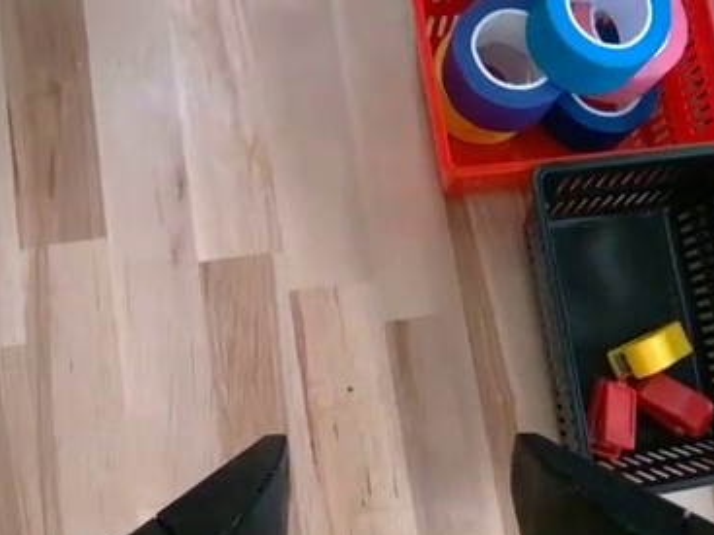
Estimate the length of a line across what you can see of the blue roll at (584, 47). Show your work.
Actual size ~ 5.9 cm
Edges: (530, 47), (662, 47)
Size in the image = 662 - 530 = 132 px
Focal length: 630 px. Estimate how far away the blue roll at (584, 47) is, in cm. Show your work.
Distance = focal length * actual size / size in the image = 630 * 5.9 / 132 = 28.2 cm
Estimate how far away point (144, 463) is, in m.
0.307
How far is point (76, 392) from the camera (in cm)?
30.9
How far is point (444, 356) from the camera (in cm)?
32.9
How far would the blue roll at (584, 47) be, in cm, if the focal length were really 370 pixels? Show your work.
Distance = focal length * actual size / size in the image = 370 * 5.9 / 132 = 16.5 cm
